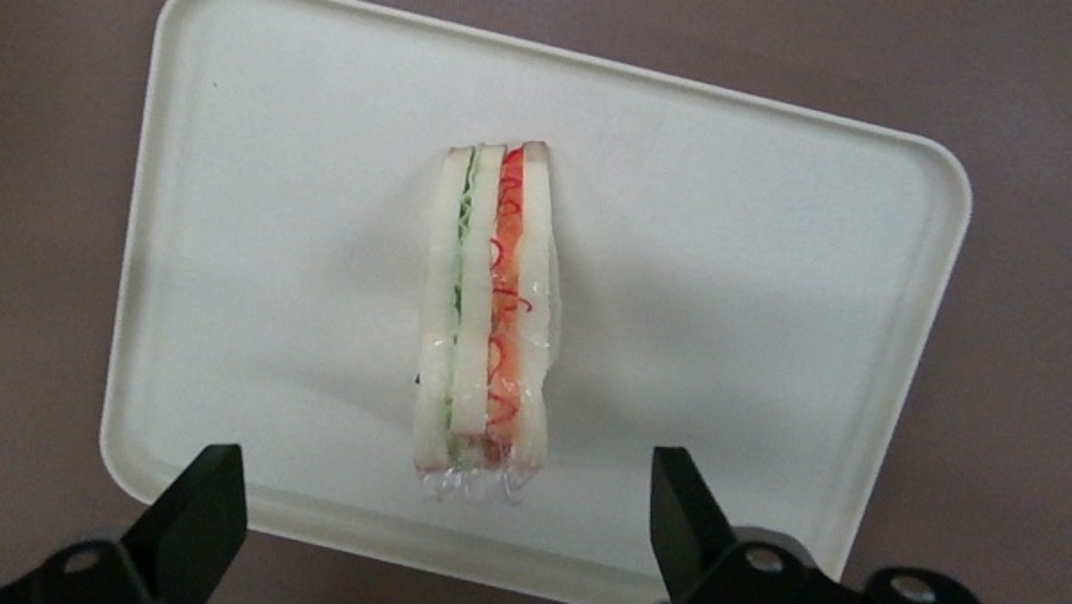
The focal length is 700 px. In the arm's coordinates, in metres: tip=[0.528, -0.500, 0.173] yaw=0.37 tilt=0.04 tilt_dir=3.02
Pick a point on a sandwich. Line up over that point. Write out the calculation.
Sandwich: pixel (488, 331)
Where the gripper would land: (479, 345)
Gap right in the picture ≈ 0.004 m
Gap up in the picture ≈ 0.004 m
Picture right, in the arm's axes = (cos(yaw), sin(yaw)) = (cos(0.37), sin(0.37)) = (0.932, 0.362)
Picture up, in the arm's axes = (-sin(yaw), cos(yaw)) = (-0.362, 0.932)
Move = gap right × picture right + gap up × picture up = 0.004 × (0.932, 0.362) + 0.004 × (-0.362, 0.932) = (0.002, 0.005) m
Target = tip + move = (0.528, -0.500) + (0.002, 0.005) = (0.530, -0.495) m
Length of the move = √(0.002² + 0.005²) = 0.005 m
Already lined up (within 0.02 m)? 0.005 < 0.02, so yes
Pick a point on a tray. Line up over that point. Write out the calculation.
Tray: pixel (751, 281)
Where the gripper would land: (479, 345)
Gap right in the picture ≈ 0.125 m
Gap up in the picture ≈ 0.004 m
Picture right, in the arm's axes = (cos(yaw), sin(yaw)) = (cos(0.37), sin(0.37)) = (0.932, 0.362)
Picture up, in the arm's axes = (-sin(yaw), cos(yaw)) = (-0.362, 0.932)
Move = gap right × picture right + gap up × picture up = 0.125 × (0.932, 0.362) + 0.004 × (-0.362, 0.932) = (0.115, 0.049) m
Target = tip + move = (0.528, -0.500) + (0.115, 0.049) = (0.643, -0.451) m
Length of the move = √(0.115² + 0.049²) = 0.125 m
Already lined up (within 0.02 m)? 0.125 ≥ 0.02, so no
